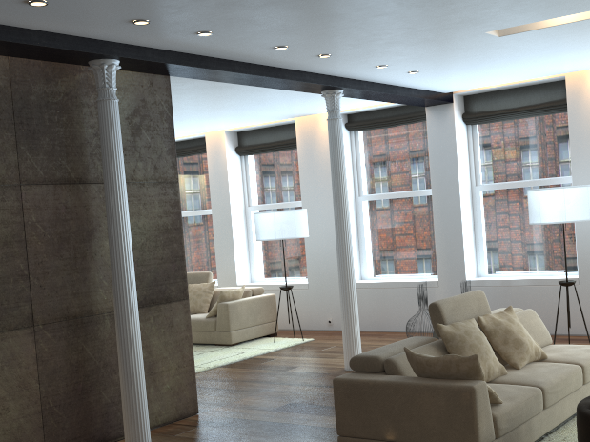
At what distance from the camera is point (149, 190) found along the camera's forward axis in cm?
700

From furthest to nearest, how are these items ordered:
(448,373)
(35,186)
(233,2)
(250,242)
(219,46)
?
(250,242) → (219,46) → (35,186) → (233,2) → (448,373)

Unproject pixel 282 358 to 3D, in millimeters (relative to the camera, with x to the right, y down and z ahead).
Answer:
(-143, 1604, 9807)

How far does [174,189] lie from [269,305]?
4.67 meters

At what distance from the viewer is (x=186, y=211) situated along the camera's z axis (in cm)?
1391

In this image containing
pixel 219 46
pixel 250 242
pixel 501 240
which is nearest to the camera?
pixel 219 46

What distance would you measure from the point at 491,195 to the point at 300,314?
3301 mm

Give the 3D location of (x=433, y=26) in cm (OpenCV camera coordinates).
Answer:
(105, -148, 645)

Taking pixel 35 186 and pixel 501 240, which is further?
pixel 501 240

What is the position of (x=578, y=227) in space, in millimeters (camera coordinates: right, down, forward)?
(3251, 70, 9564)

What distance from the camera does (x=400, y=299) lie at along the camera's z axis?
1107cm

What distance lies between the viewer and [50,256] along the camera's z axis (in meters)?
6.21

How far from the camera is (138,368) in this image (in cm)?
639

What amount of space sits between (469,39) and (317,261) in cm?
536

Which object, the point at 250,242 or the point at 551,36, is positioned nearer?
the point at 551,36

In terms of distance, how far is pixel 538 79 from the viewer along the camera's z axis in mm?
9778

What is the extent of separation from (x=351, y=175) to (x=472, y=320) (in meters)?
5.90

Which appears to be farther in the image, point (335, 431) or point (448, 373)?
point (335, 431)

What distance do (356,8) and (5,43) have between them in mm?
2301

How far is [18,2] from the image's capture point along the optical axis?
16.6ft

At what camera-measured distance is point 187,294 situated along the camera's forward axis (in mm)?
7267

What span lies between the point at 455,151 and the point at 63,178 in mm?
5573

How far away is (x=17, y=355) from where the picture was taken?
19.5 feet
